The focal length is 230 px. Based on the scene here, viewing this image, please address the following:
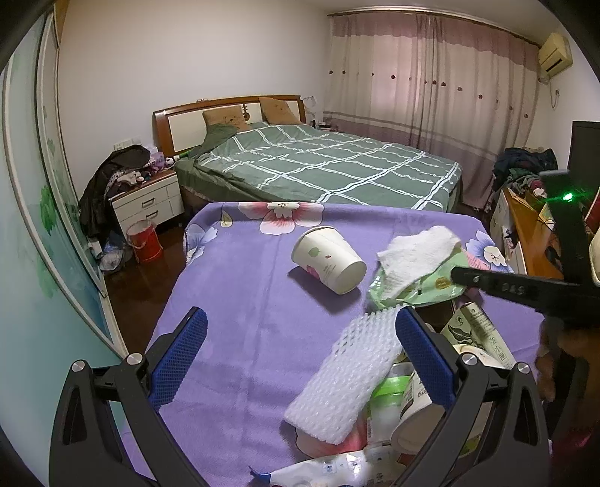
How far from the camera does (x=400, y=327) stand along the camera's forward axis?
102mm

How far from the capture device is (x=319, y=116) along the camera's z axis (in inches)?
122.05

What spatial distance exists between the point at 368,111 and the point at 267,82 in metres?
1.438

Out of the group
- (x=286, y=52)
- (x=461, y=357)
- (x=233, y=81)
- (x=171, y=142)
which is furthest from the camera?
(x=286, y=52)

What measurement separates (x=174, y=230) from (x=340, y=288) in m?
1.879

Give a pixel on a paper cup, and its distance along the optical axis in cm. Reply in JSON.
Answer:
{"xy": [327, 258], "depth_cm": 29.1}

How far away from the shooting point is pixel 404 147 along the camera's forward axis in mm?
1985

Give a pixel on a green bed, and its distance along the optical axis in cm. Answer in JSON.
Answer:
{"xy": [323, 165], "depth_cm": 135.4}

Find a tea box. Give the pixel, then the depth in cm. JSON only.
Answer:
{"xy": [483, 336], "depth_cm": 15.3}

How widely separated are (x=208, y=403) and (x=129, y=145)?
7.025 ft

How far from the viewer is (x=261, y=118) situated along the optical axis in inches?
90.09

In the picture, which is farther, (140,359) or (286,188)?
(286,188)

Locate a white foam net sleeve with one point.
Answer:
(352,378)

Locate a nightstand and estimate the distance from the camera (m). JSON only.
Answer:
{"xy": [150, 202], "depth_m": 1.501}

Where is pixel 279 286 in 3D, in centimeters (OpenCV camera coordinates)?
(-2.5, 5.4, 31.5)

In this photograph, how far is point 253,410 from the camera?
17.7 cm

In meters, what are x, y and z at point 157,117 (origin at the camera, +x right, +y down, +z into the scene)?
(-1.228, -1.128, 1.505)

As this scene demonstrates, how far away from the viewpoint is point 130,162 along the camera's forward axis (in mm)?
1314

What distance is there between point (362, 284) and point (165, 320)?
0.276 metres

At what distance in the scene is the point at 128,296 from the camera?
47.06 inches

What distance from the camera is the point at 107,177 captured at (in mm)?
1200

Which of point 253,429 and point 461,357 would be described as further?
point 253,429

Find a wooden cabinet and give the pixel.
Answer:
(525, 232)
